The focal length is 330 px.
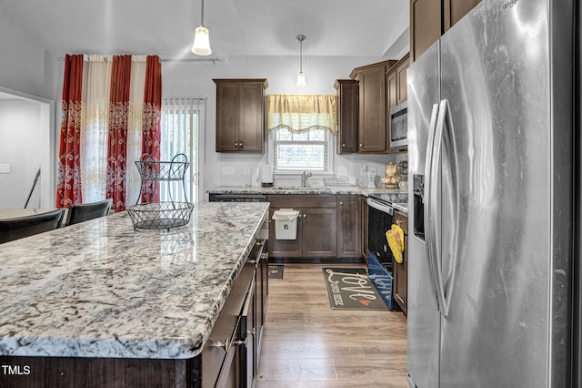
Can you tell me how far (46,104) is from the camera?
173 inches

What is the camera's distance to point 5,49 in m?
3.87

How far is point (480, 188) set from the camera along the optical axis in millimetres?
964

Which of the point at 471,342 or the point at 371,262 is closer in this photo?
the point at 471,342

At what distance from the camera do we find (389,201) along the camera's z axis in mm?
2697

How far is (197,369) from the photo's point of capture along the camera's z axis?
512 mm

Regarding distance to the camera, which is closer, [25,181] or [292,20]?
[292,20]

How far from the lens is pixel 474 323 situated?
1.01m

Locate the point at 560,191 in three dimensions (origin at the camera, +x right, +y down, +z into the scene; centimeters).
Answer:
(59, -1, 72)

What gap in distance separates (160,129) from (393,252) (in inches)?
135

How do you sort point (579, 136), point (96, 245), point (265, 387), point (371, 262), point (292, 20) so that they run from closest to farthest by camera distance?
point (579, 136), point (96, 245), point (265, 387), point (371, 262), point (292, 20)

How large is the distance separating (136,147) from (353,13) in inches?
124

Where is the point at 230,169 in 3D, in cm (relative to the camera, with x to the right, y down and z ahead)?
(-83, -33, 450)

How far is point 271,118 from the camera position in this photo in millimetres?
4383

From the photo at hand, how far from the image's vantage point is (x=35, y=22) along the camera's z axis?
3.99m

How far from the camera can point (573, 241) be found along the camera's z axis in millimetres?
723

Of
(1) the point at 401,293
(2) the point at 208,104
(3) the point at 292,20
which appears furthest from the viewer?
(2) the point at 208,104

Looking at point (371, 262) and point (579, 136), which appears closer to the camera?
point (579, 136)

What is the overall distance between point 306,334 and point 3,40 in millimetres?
4700

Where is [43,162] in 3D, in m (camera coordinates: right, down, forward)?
(-3.37, -0.43, 4.45)

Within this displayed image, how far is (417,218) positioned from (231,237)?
88 cm

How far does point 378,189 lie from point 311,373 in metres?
2.56

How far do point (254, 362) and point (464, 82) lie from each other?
1.34 meters
